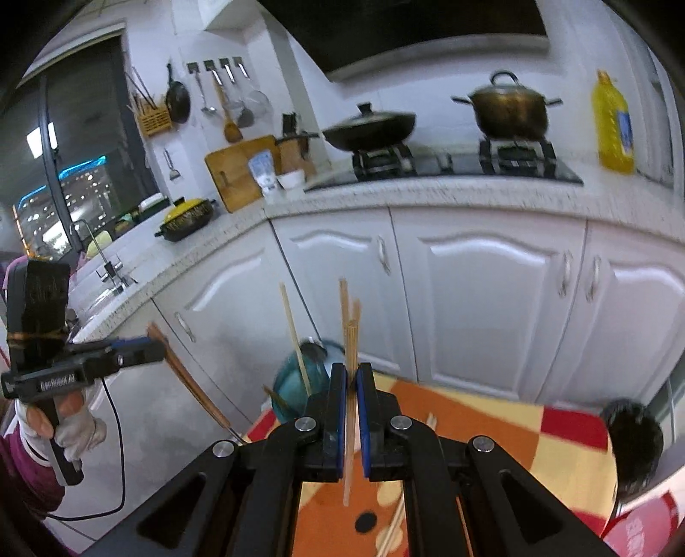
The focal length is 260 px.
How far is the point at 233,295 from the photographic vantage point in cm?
78.5

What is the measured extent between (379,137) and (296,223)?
0.372 metres

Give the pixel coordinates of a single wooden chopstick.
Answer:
(351, 343)

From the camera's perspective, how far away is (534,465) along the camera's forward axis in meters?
0.237

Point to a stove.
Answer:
(465, 166)

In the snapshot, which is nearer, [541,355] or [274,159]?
[541,355]

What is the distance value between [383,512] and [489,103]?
0.852m

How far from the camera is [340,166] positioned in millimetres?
1150

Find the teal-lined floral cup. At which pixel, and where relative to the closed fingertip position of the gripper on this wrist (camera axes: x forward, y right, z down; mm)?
(291,386), offset (224, -76, 79)

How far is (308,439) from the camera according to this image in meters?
0.074

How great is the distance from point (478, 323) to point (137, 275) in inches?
41.70

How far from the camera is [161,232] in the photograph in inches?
33.02

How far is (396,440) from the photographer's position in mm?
75

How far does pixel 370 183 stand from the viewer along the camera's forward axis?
1.968 feet

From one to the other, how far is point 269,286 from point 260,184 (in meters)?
0.465

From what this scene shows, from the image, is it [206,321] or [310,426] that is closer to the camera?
[310,426]

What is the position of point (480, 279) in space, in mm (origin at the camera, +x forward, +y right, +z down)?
(546, 311, -58)

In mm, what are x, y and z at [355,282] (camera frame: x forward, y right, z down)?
(797, 31, -66)

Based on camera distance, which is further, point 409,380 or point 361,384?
point 409,380

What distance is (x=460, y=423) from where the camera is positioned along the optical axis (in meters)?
0.337
